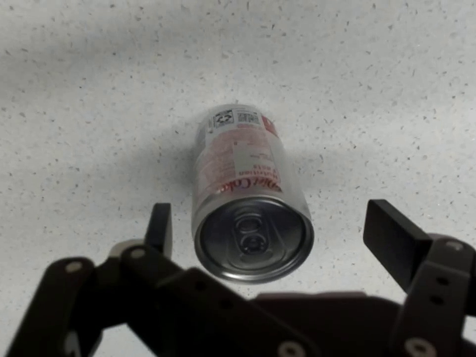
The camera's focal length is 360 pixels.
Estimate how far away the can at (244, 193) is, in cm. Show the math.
Actual size ≈ 5.1 cm
Edges: (192, 203), (298, 184)
Size in the image = √((298 - 192)² + (203 - 184)²) = 108 px
Distance = focal length · actual size / size in the image = 360 · 5.1 / 108 = 17.0 cm
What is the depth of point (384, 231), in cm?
14.5
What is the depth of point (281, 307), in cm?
9.0
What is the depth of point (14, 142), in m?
0.26
